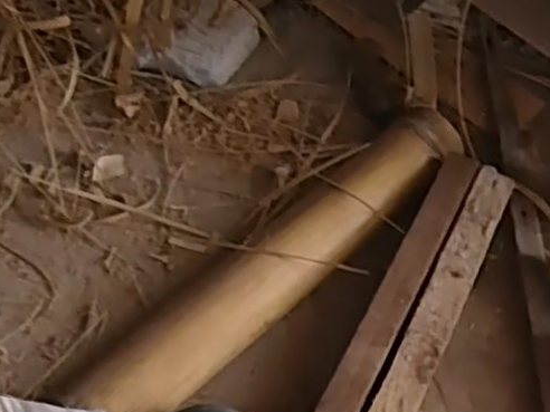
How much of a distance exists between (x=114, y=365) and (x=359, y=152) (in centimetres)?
35.6

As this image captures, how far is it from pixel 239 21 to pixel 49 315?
43.5cm

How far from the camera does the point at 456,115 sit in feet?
3.132

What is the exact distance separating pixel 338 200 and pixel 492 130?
0.770 ft

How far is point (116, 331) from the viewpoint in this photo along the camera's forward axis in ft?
2.723

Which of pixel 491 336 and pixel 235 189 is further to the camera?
pixel 235 189

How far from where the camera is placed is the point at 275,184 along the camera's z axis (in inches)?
35.94

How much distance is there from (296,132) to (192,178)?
0.467ft

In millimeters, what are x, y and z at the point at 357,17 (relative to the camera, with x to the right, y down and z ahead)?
(110, -251, 1004)

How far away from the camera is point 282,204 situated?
896 millimetres

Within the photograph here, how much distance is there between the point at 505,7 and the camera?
100.6 cm

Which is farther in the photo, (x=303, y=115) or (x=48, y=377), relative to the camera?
(x=303, y=115)

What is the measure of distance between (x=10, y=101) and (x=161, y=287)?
12.47 inches

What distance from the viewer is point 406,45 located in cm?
97.0

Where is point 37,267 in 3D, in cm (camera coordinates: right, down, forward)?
(-26.2, 6.9, 87.6)

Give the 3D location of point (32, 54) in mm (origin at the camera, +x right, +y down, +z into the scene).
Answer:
(-296, -188, 976)

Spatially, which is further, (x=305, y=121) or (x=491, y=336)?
(x=305, y=121)

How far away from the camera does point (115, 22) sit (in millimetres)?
970

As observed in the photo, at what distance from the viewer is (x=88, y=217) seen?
906 mm

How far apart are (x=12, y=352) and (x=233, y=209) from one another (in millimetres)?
280

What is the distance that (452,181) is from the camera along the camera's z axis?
2.781ft
